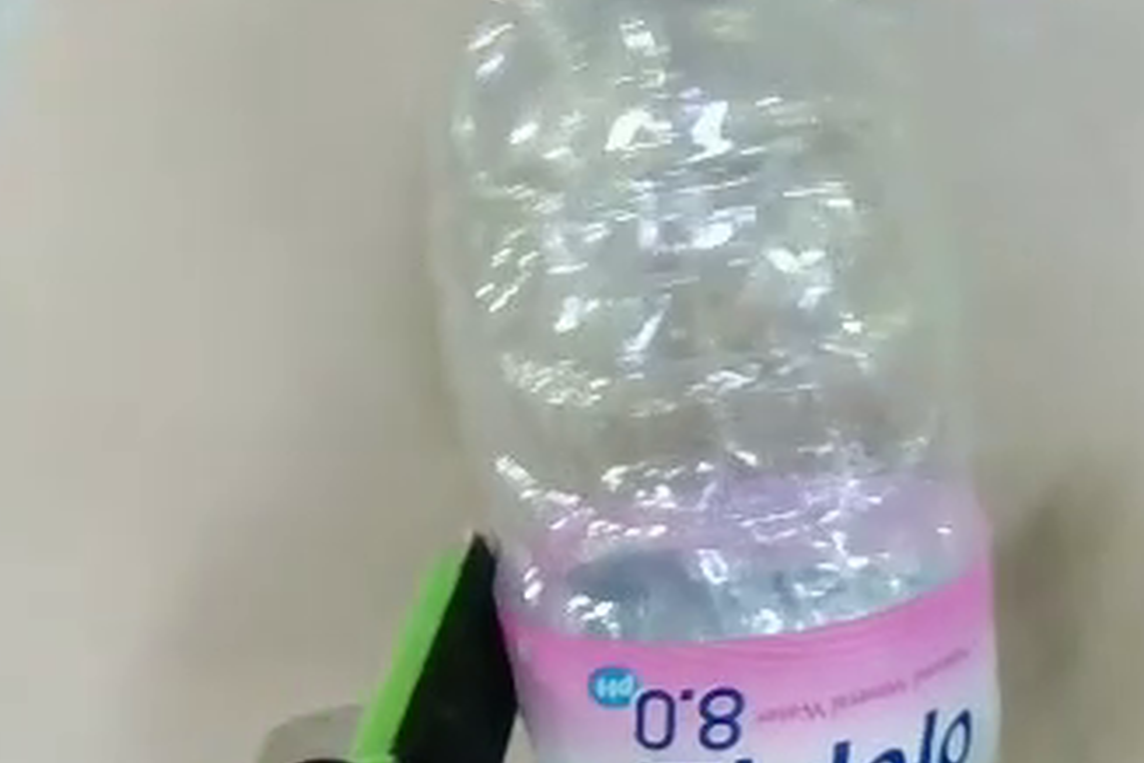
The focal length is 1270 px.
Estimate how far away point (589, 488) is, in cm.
12.4
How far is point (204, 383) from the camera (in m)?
0.166
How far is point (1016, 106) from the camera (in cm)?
15.9
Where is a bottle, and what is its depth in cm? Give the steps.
Position in the image: (690, 281)
Edge pixels: (496, 531), (958, 453)
Size in pixels = √((958 − 496)² + (531 − 453)²) = 469 px
True size ≈ 4.9 cm
Distance from the camera = focal length × true size ÷ size in pixels = 1270 × 4.9 ÷ 469 = 13.3 cm
